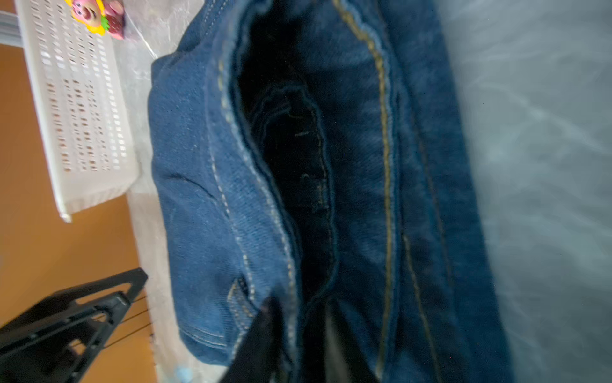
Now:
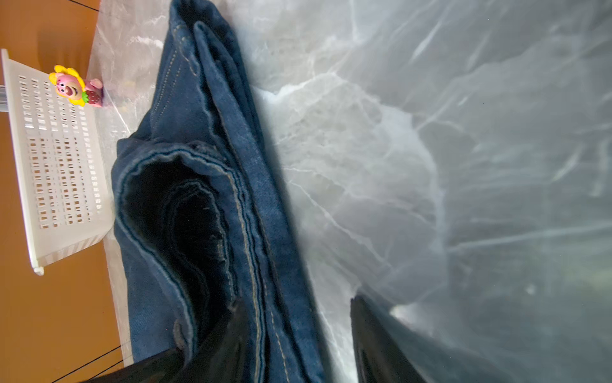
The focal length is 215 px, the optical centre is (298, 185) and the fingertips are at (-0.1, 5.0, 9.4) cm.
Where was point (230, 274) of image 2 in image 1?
[334, 227]
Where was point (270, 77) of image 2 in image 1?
out of view
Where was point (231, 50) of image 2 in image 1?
out of view
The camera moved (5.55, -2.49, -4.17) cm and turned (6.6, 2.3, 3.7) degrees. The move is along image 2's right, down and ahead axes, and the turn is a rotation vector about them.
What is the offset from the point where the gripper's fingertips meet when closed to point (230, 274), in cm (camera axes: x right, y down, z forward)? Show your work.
Same point in image 1: (334, 227)
Lens distortion: small
Without the rotation = (334, 227) rotated by (-6.6, -2.3, -3.7) degrees = (330, 251)
Disparity in x = 330 − 230 = 100 px
Pixels from centre = 330 − 298 = 32 px
Depth = (focal length × move right − pixels from centre × move ahead) / disparity = (215 × 5.55 − 32 × (-4.17)) / 100 = (1193.25 − (-133.44)) / 100 = 1326.69 / 100 = 13.3 cm
Right of the camera ≈ -4.2 cm
Down from the camera ≈ 5.1 cm
From the fingertips = (right, down, depth) − fingertips = (-4.2, 5.1, 13.3) − (-0.1, 5.0, 9.4) = (-4.1, 0.1, 3.9) cm
Would the fingertips close on that exact spot? no
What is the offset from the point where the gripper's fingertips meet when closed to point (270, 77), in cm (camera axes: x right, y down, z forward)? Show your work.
Same point in image 1: out of view, so can't triangulate
Depth ≈ 11.8 cm
Right of the camera ≈ -1.6 cm
Down from the camera ≈ -5.5 cm
From the fingertips = (right, down, depth) − fingertips = (-1.6, -5.5, 11.8) − (-0.1, 5.0, 9.4) = (-1.5, -10.5, 2.4) cm
Would the fingertips close on that exact spot? no
